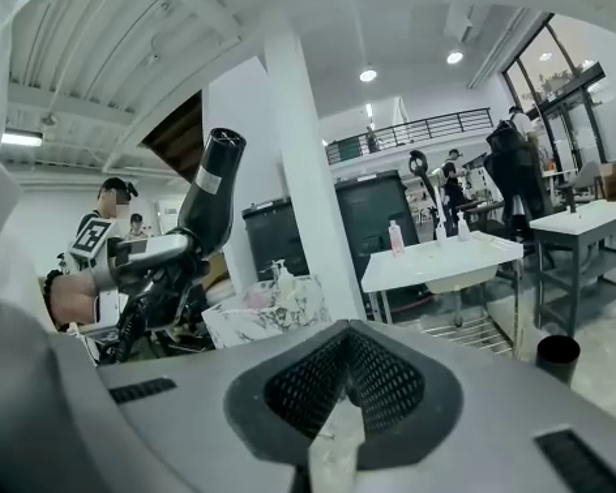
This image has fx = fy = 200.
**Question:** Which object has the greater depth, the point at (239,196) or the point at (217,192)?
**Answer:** the point at (239,196)

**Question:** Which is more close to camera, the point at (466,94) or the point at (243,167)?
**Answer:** the point at (243,167)

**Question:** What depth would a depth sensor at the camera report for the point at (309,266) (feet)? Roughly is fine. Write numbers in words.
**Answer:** four feet

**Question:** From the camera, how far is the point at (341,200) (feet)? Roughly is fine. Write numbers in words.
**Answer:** five feet

